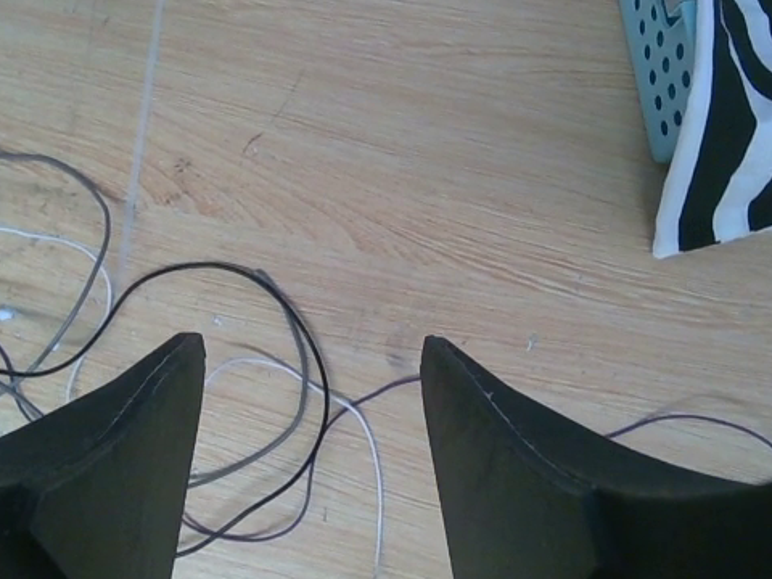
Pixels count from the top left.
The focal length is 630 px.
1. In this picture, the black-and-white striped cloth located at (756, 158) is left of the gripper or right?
The answer is right.
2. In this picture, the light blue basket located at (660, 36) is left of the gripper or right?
The answer is right.
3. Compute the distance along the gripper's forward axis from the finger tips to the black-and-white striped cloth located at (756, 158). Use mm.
Estimated 142mm.
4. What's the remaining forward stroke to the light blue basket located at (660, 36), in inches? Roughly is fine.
Estimated 9in.
